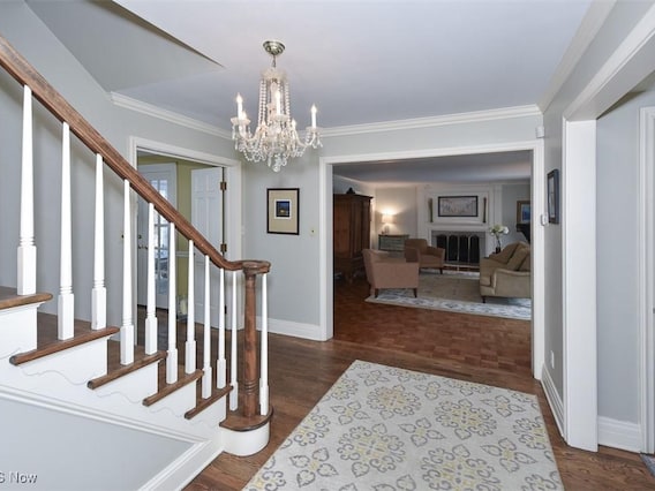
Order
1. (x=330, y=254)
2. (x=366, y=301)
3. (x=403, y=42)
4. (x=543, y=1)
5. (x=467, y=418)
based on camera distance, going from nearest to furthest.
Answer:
(x=543, y=1)
(x=403, y=42)
(x=467, y=418)
(x=330, y=254)
(x=366, y=301)

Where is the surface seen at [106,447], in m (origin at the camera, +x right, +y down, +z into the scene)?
(-0.91, 0.83, 1.43)

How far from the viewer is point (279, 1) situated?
1.58 metres

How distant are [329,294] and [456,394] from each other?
1727 mm

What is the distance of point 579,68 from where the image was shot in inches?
73.7

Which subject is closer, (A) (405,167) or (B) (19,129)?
(B) (19,129)

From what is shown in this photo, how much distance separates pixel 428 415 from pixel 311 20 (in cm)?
254

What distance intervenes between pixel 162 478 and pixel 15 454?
28.8 inches

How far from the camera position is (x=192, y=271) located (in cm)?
187

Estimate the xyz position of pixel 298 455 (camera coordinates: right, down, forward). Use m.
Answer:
(-0.17, 1.22, 1.96)

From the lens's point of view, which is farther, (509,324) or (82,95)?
(509,324)

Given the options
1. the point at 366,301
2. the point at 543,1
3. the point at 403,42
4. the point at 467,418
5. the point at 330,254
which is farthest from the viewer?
the point at 366,301

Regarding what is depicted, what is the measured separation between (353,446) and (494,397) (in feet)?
4.12

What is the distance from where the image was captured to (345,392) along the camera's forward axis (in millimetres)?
2674

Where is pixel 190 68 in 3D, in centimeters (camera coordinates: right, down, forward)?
(-95, -124, 242)

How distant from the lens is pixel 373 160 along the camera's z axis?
3.57m

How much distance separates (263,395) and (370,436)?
0.73 m

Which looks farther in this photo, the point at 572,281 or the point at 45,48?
the point at 45,48

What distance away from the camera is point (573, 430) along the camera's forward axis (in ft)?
6.54

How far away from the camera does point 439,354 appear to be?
3424 millimetres

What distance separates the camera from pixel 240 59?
2.18m

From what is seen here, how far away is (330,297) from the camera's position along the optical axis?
3930mm

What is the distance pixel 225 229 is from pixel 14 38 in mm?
2367
